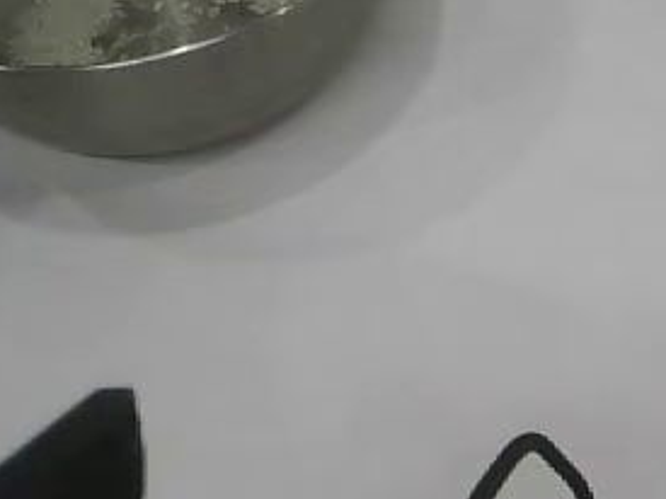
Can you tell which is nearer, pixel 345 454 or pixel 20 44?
pixel 345 454

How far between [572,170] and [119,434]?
0.355m

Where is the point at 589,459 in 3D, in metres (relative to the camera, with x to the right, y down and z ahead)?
(0.079, 0.065, 0.382)

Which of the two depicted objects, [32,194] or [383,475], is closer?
[383,475]

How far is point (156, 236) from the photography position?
45.5 centimetres

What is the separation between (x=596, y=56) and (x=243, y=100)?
0.490ft

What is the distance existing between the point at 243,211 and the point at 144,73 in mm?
80

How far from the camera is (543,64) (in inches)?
19.16

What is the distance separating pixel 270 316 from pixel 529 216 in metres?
0.098

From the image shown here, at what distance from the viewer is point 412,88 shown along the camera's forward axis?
48.6cm

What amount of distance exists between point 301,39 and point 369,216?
2.82 inches

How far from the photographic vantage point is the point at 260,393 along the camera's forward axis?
0.411m

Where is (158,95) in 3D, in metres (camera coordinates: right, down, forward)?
(-0.055, -0.049, 0.406)

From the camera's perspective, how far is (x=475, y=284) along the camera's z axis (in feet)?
1.400

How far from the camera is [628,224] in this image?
43.5 centimetres

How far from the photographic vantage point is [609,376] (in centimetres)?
39.9

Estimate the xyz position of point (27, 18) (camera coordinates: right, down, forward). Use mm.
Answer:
(-121, -93, 515)

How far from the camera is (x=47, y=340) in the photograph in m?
0.433

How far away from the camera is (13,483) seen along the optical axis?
105 millimetres

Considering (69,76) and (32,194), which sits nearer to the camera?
(69,76)

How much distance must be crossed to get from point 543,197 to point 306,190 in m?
0.087
